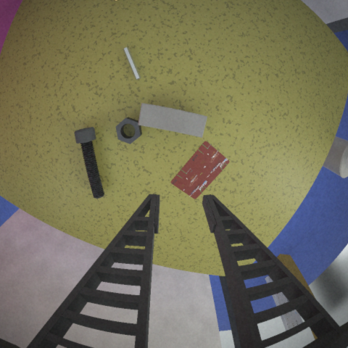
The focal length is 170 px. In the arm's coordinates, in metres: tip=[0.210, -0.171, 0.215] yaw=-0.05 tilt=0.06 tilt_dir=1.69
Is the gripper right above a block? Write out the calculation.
Block: pixel (172, 120)
Where the gripper would land: (173, 141)
Offset right in the picture ~ -0.004 m
Offset up in the picture ~ 0.034 m
Picture right, in the arm's axes = (cos(yaw), sin(yaw)) = (cos(-0.05), sin(-0.05)) = (0.999, -0.050)
Picture up, in the arm's axes = (-sin(yaw), cos(yaw)) = (0.050, 0.999)
Move = offset right * picture right + offset up * picture up = -0.004 * (0.999, -0.050) + 0.034 * (0.050, 0.999) = (-0.002, 0.034) m
New position = tip + move = (0.210, -0.171) + (-0.002, 0.034) = (0.208, -0.137) m
Length of the move = sqrt((-0.002)**2 + 0.034**2) = 0.034 m
Lined up (within 0.02 m)? 0.034 >= 0.02, so no
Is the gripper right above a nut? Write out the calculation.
Nut: pixel (123, 135)
Where the gripper would land: (173, 141)
Offset right in the picture ~ -0.071 m
Offset up in the picture ~ 0.010 m
Picture right, in the arm's axes = (cos(yaw), sin(yaw)) = (cos(-0.05), sin(-0.05)) = (0.999, -0.050)
Picture up, in the arm's axes = (-sin(yaw), cos(yaw)) = (0.050, 0.999)
Move = offset right * picture right + offset up * picture up = -0.071 * (0.999, -0.050) + 0.010 * (0.050, 0.999) = (-0.070, 0.014) m
New position = tip + move = (0.210, -0.171) + (-0.070, 0.014) = (0.140, -0.157) m
Length of the move = sqrt((-0.070)**2 + 0.014**2) = 0.071 m
Lined up (within 0.02 m)? 0.071 >= 0.02, so no
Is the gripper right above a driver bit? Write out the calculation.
Driver bit: pixel (132, 63)
Where the gripper would land: (173, 141)
Offset right in the picture ~ -0.059 m
Offset up in the picture ~ 0.112 m
Picture right, in the arm's axes = (cos(yaw), sin(yaw)) = (cos(-0.05), sin(-0.05)) = (0.999, -0.050)
Picture up, in the arm's axes = (-sin(yaw), cos(yaw)) = (0.050, 0.999)
Move = offset right * picture right + offset up * picture up = -0.059 * (0.999, -0.050) + 0.112 * (0.050, 0.999) = (-0.053, 0.115) m
New position = tip + move = (0.210, -0.171) + (-0.053, 0.115) = (0.157, -0.056) m
Length of the move = sqrt((-0.053)**2 + 0.115**2) = 0.127 m
Lined up (within 0.02 m)? 0.127 >= 0.02, so no
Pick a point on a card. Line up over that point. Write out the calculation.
Card: pixel (200, 170)
Where the gripper would land: (173, 141)
Offset right in the picture ~ 0.044 m
Offset up in the picture ~ -0.045 m
Picture right, in the arm's axes = (cos(yaw), sin(yaw)) = (cos(-0.05), sin(-0.05)) = (0.999, -0.050)
Picture up, in the arm's axes = (-sin(yaw), cos(yaw)) = (0.050, 0.999)
Move = offset right * picture right + offset up * picture up = 0.044 * (0.999, -0.050) + (-0.045) * (0.050, 0.999) = (0.042, -0.047) m
New position = tip + move = (0.210, -0.171) + (0.042, -0.047) = (0.252, -0.218) m
Length of the move = sqrt(0.042**2 + (-0.047)**2) = 0.063 m
Lined up before the move (within 0.02 m)? 0.063 >= 0.02, so no
